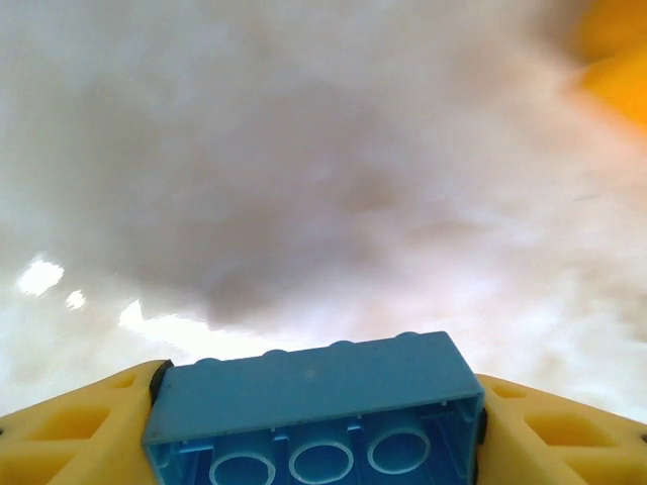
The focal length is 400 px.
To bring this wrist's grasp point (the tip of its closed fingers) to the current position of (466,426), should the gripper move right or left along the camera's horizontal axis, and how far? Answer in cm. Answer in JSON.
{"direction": "right", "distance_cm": 2.9}

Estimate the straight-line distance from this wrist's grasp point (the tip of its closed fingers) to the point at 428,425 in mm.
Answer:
26

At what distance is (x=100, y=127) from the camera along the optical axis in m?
0.104

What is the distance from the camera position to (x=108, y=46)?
3.89 inches

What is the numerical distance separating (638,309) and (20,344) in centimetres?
22.7

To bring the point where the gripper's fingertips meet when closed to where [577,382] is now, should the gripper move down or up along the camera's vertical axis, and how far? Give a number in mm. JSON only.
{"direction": "down", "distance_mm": 24}

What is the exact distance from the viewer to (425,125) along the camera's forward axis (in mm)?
122

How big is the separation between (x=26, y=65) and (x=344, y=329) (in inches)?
4.57

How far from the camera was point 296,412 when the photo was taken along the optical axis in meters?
0.068

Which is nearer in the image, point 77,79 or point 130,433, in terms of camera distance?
point 130,433

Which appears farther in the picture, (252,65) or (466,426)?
(252,65)

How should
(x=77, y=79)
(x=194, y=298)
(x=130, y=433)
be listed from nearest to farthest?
(x=130, y=433)
(x=77, y=79)
(x=194, y=298)

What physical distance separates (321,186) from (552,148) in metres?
0.081

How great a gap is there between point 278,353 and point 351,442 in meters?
0.022

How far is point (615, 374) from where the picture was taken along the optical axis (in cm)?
17.3

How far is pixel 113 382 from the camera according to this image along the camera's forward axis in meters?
0.082

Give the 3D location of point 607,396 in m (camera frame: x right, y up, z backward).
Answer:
(0.130, -0.067, -0.176)

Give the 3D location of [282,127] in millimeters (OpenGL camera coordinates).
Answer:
(-10, 34, -113)

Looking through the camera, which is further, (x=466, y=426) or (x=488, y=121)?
(x=488, y=121)

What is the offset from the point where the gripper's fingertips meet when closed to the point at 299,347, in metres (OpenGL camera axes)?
(-0.007, 0.000, -0.041)

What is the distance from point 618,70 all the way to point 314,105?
92 millimetres

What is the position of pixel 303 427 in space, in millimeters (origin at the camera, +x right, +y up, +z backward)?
(-2, -33, -72)

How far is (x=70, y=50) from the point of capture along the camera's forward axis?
9.7cm

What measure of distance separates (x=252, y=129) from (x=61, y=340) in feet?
0.276

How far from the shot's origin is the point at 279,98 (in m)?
0.111

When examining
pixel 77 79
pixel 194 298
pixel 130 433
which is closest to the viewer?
pixel 130 433

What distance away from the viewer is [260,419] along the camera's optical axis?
0.068 metres
